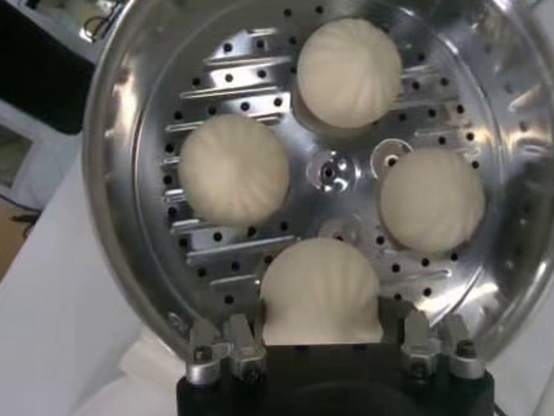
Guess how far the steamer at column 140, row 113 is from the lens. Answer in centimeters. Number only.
29.4

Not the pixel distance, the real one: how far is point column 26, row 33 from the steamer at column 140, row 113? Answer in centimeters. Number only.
68.9

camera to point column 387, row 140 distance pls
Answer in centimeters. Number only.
30.8

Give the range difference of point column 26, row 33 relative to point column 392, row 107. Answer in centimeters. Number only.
49.9

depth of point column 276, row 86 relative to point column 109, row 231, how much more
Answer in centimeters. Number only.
8.4

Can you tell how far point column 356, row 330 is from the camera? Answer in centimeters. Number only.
22.4

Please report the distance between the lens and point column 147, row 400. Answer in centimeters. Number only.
41.6

